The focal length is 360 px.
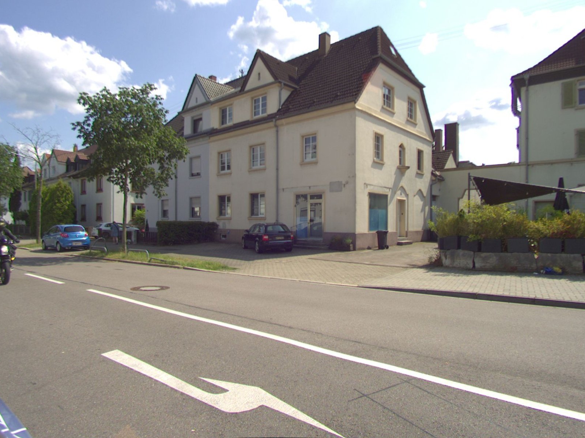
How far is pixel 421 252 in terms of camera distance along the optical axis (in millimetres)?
17757

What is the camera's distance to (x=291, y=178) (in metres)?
20.8

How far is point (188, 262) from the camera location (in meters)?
13.8

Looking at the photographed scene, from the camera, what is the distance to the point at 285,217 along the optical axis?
2112 centimetres

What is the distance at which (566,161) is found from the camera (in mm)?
22908

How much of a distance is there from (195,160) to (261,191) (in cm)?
761

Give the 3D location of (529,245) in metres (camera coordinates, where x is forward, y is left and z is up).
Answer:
(10.76, -6.79, -0.74)

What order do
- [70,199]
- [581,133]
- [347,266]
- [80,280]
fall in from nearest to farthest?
1. [80,280]
2. [347,266]
3. [581,133]
4. [70,199]

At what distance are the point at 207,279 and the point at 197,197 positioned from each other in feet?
57.2

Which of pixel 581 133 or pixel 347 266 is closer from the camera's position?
pixel 347 266

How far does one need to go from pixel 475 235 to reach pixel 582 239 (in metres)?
2.55

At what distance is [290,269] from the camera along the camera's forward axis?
12.6m

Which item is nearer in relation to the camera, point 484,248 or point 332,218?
point 484,248

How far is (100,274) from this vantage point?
35.7 feet

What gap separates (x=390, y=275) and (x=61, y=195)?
35009 mm

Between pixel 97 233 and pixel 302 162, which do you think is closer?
pixel 302 162

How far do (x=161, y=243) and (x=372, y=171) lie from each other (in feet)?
43.4

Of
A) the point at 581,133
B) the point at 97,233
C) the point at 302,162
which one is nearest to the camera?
the point at 302,162

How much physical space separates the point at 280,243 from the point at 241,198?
7.65 meters

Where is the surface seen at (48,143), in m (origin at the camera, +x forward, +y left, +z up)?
(23.45, 16.11, 4.84)

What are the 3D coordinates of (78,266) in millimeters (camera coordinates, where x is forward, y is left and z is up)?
(13116, 7856, -1711)

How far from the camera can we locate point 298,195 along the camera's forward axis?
20.5 meters

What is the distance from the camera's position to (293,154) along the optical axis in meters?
20.7
